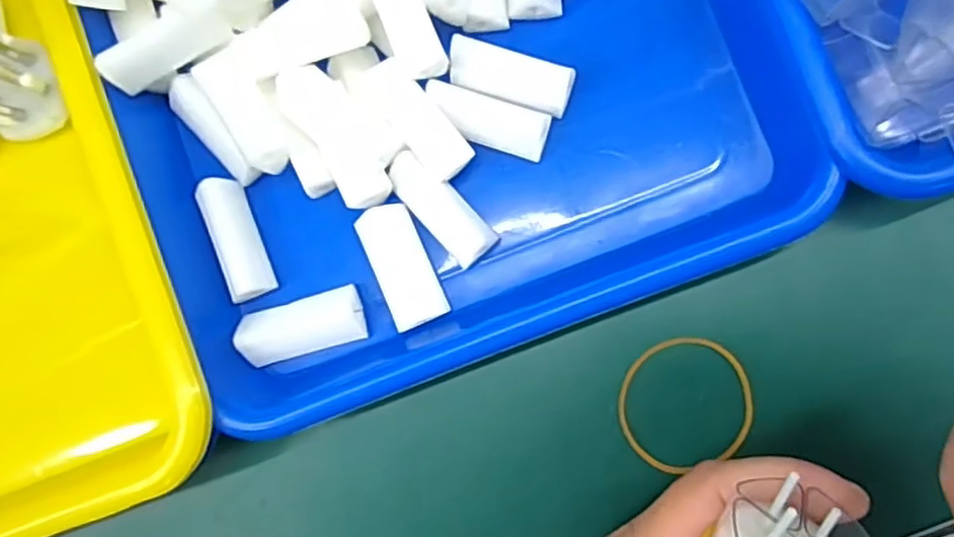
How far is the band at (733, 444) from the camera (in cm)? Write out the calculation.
Endpoints: (681, 336), (681, 476)
Actual size ≈ 5.3 cm
Size in the image = 476 − 336 = 140 px
Focal length ≈ 670 px
Distance = focal length × actual size ÷ size in the image = 670 × 5.3 ÷ 140 = 25.4 cm
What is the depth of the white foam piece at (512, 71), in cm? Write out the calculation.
Endpoints: (449, 58), (570, 95)
Actual size ≈ 4.8 cm
Size in the image = √((570 − 449)² + (95 − 58)²) = 127 px
Distance = focal length × actual size ÷ size in the image = 670 × 4.8 ÷ 127 = 25.3 cm
